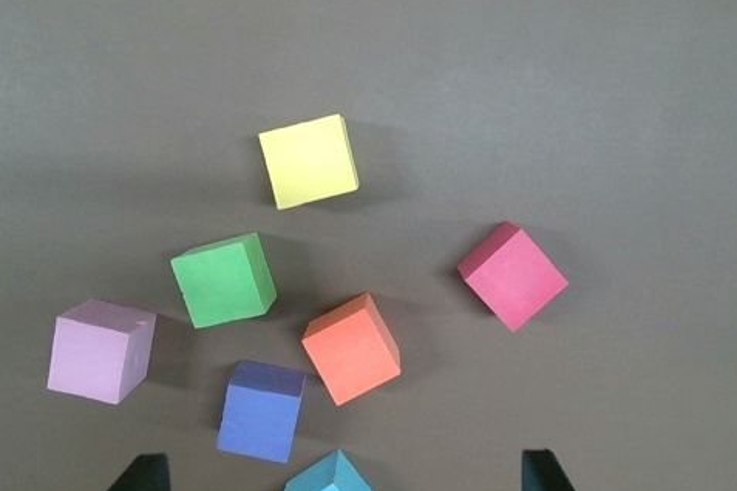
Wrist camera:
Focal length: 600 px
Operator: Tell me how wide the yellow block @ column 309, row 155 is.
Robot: 64 millimeters
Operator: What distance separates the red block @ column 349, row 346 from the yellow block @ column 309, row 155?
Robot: 154 millimeters
